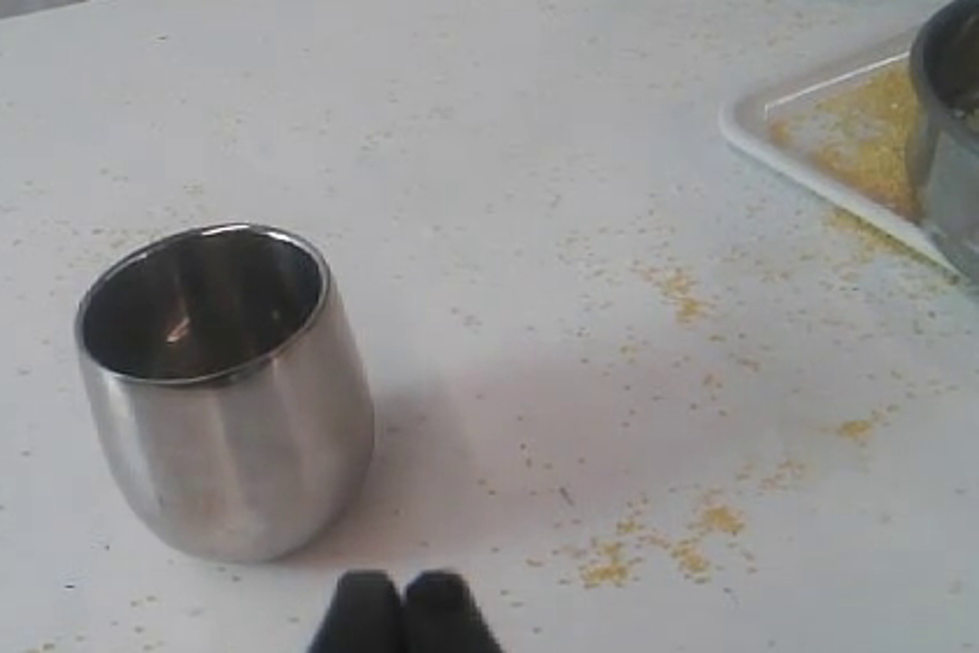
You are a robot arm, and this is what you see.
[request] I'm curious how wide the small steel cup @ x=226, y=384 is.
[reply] 6.8 cm
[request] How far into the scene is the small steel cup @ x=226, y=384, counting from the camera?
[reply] 26.9 cm
